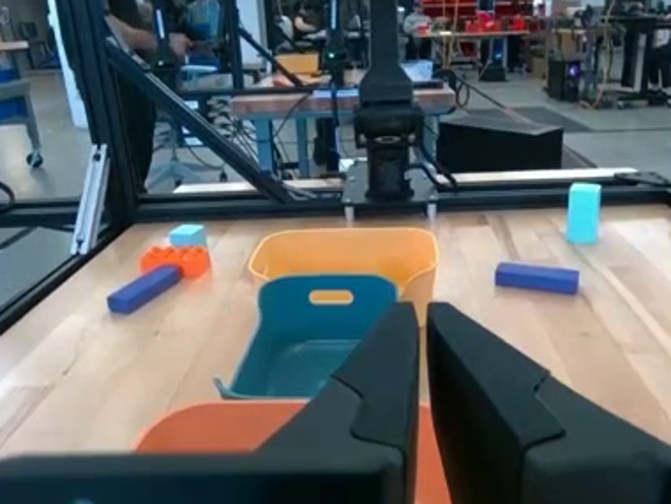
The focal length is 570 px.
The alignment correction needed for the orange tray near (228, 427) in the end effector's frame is 8.4 cm to the left and 13.8 cm down.
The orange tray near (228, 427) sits 28.6 cm from the camera.
